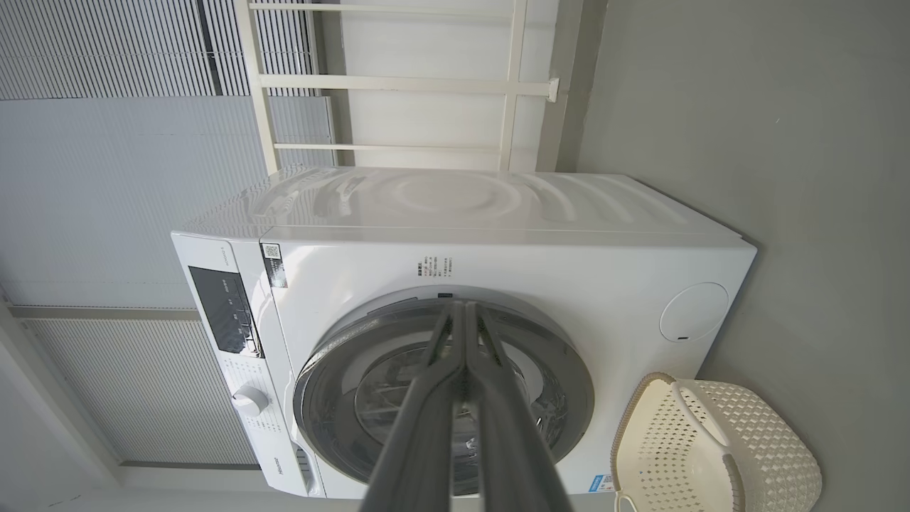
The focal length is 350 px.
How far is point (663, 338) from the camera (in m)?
0.504
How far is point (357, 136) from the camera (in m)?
1.123
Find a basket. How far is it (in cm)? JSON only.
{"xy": [731, 445], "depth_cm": 36.3}
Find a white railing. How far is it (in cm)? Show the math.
Position in the image: (510, 87)
Edge pixels: (250, 87), (557, 87)
Size in the image = 557 - 250 = 307 px
True size ≈ 88.7 cm
Distance from the camera = focal length × true size / size in the image = 350 × 88.7 / 307 = 101.1 cm
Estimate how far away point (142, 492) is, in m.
1.773
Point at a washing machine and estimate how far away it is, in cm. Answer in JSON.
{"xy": [330, 260], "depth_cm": 43.2}
